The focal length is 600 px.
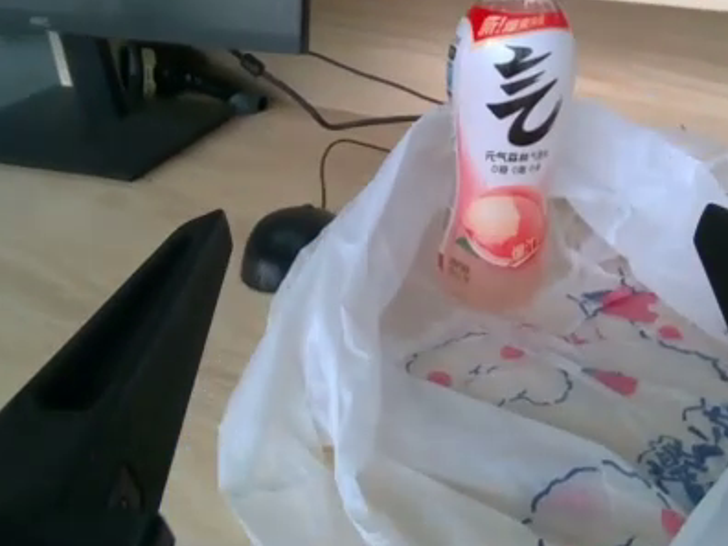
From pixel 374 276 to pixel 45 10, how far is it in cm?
45.1

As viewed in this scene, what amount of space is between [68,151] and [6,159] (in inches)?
2.08

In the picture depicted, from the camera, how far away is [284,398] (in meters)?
0.258

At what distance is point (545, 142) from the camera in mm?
302

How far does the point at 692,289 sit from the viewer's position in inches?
13.71

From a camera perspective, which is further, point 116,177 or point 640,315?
point 116,177

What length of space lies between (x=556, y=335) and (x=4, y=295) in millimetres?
346

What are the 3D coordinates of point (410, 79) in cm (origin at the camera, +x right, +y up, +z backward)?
(4.9, 19.8, -61.0)

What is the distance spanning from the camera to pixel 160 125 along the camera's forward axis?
61.7cm

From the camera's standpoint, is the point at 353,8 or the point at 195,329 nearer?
the point at 195,329

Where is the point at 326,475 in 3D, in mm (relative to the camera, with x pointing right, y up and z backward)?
(-14, -79, -241)

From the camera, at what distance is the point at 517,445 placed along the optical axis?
0.273m

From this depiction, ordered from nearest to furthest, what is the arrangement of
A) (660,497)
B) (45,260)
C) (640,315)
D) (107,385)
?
(107,385) < (660,497) < (640,315) < (45,260)

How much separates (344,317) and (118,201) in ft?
1.031

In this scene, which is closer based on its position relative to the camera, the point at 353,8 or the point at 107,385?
the point at 107,385

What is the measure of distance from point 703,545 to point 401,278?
0.663 ft

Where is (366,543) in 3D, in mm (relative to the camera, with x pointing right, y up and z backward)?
(2, -99, -226)

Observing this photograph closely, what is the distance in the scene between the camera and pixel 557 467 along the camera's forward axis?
0.260m

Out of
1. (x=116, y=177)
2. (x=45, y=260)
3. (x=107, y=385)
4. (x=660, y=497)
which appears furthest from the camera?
(x=116, y=177)

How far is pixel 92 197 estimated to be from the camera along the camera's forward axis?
51.6cm

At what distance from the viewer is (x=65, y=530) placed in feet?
0.222

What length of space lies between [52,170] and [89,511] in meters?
0.559

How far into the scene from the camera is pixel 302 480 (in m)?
0.238
